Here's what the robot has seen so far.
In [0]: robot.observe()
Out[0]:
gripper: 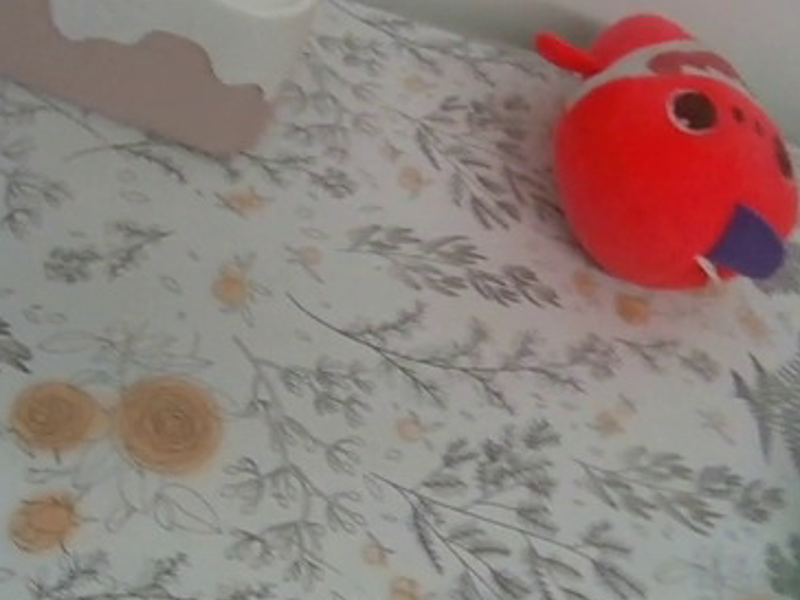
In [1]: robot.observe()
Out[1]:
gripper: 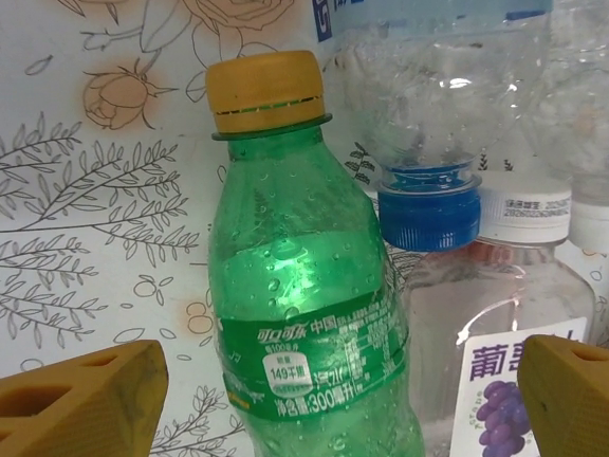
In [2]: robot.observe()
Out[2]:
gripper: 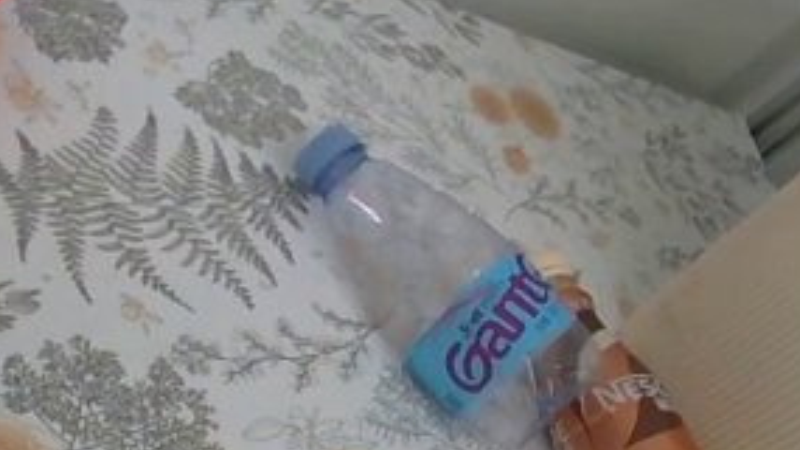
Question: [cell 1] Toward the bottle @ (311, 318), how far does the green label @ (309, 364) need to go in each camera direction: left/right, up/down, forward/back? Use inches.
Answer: right: 0.0; up: 0.5; back: 0.1

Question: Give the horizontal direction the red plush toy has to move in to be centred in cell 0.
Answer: left

